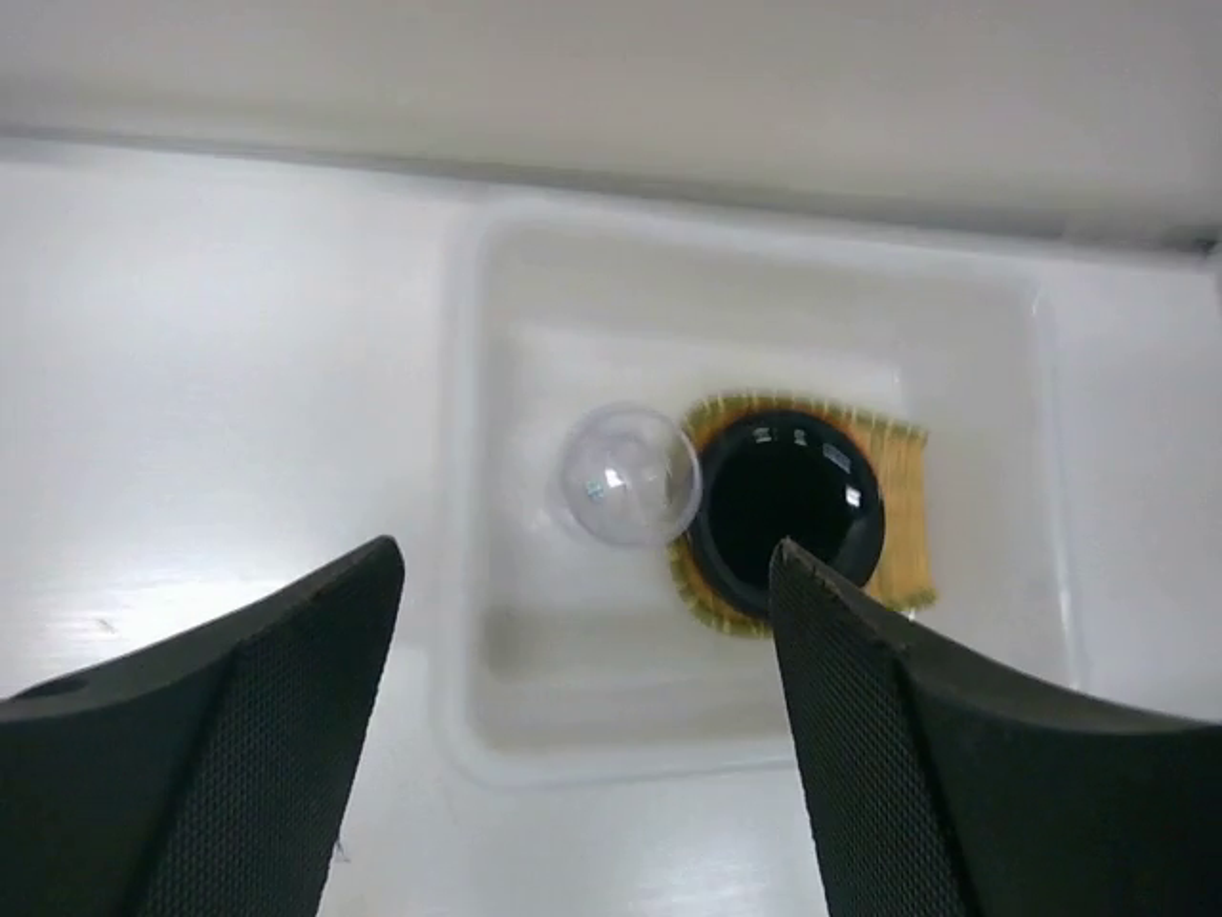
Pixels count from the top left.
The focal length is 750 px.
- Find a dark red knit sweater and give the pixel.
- no dark red knit sweater in this image
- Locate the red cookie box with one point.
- not visible
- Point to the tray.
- (986, 512)
